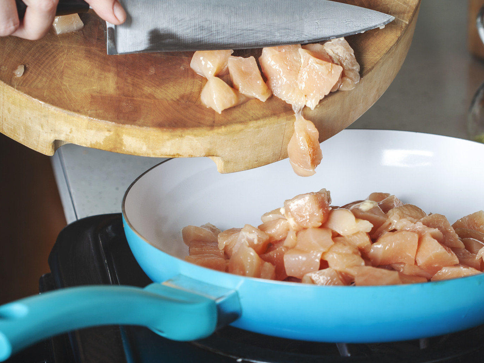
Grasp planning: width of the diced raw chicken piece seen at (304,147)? 2.1 centimetres
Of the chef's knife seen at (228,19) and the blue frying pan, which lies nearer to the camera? The blue frying pan
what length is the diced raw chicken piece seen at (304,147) 4.1 centimetres
